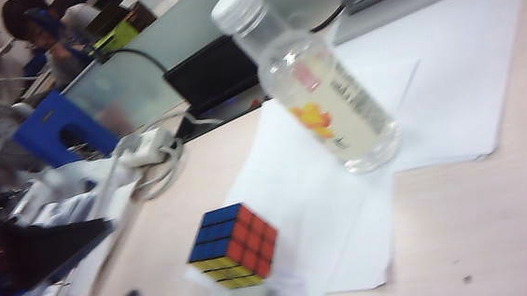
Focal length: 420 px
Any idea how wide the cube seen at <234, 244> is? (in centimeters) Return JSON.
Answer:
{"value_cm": 8.4}
